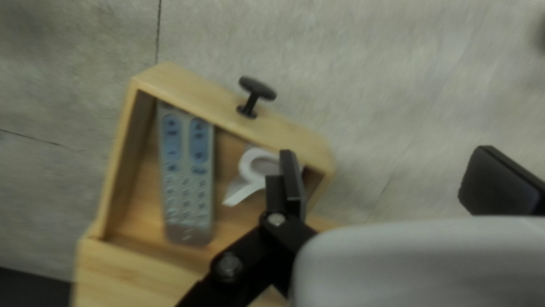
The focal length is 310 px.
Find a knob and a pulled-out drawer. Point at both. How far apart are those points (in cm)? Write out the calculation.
Knob: at (257, 88), depth: about 22.8 cm
Pulled-out drawer: at (193, 95), depth: about 22.5 cm
Difference across the image: about 4.7 cm
Depth difference = 22.8 - 22.5 = 0.3 cm
Straight-line distance = sqrt(difference across the image^2 + depth difference^2) = sqrt(4.7^2 + 0.3^2) = 4.7 cm
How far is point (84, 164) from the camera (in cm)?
42.7
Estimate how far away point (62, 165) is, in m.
0.43
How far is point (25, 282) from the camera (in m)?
0.59
